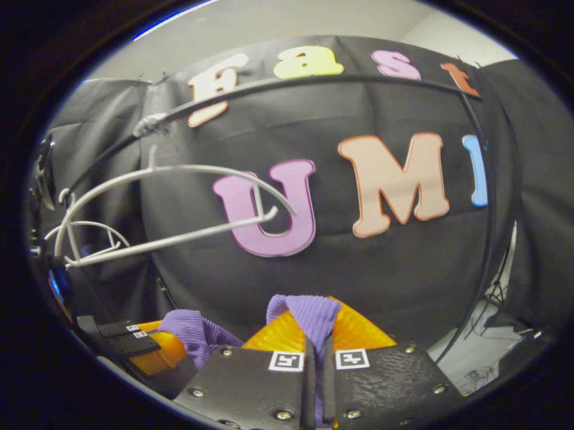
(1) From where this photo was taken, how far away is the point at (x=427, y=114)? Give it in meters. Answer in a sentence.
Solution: Its depth is about 0.420m.
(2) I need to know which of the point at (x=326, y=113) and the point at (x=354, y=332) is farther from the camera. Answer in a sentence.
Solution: The more distant is the point at (x=326, y=113).
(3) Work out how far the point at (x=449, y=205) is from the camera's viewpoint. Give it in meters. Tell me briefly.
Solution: Roughly 0.455m from the viewpoint.
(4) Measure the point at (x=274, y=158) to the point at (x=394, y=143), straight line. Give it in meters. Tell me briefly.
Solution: 0.348m
